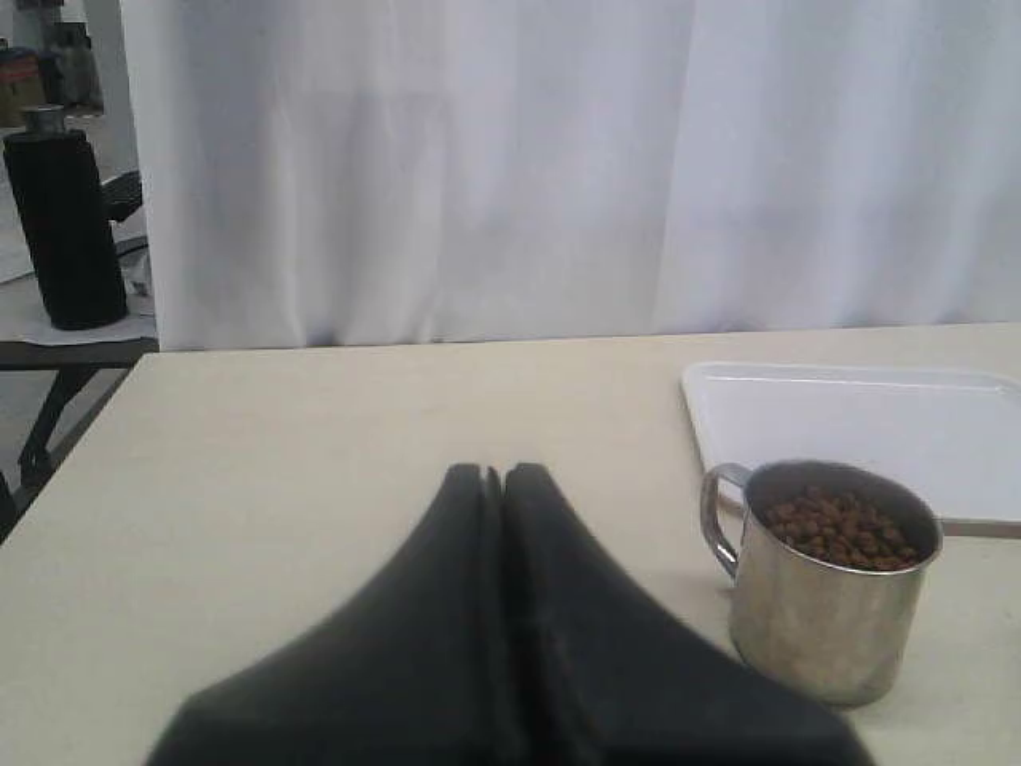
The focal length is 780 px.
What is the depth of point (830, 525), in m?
0.373
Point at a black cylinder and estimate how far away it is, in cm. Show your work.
Position in the image: (64, 224)
Edge pixels: (36, 108), (93, 328)
Apparent span = √((93 - 36)² + (328 - 108)²) = 227 px
True span ≈ 20.0 cm
Depth = focal length × true span / apparent span = 780 × 20.0 / 227 = 68.7 cm
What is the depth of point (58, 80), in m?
4.484
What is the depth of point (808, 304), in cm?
73.0
